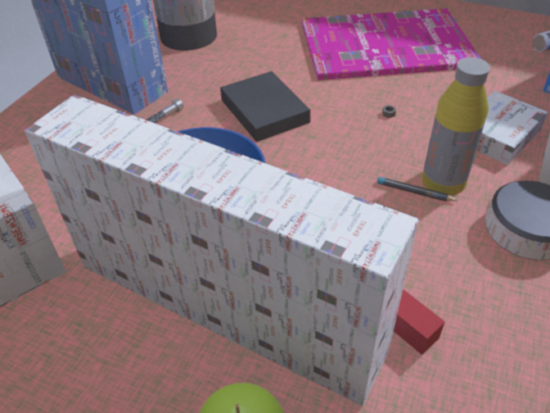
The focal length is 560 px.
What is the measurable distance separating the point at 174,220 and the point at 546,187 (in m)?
0.387

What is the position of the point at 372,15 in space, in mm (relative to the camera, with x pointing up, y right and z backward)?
(302, 155, -883)

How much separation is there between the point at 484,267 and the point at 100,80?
52.0 cm

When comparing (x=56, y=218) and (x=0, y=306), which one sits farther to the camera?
(x=56, y=218)

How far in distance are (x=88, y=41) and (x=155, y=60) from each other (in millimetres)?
81

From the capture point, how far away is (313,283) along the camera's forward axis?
0.370 m

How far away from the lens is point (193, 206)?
38.3cm

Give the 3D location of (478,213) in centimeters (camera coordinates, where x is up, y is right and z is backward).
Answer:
(-0.8, 21.7, -59.4)

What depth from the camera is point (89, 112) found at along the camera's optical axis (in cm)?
44.8

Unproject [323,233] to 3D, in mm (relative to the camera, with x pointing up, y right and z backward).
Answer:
(-17, 31, -352)

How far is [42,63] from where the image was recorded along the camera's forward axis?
2.081 metres

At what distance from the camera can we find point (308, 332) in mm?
415

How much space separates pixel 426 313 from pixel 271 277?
0.536ft

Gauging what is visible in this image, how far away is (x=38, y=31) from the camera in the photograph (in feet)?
7.381

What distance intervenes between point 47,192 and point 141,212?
0.259 meters

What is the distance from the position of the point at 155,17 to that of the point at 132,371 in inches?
24.76

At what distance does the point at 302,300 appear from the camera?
0.391 metres

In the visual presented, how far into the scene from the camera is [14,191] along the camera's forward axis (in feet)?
1.620

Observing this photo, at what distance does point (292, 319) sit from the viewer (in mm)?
415
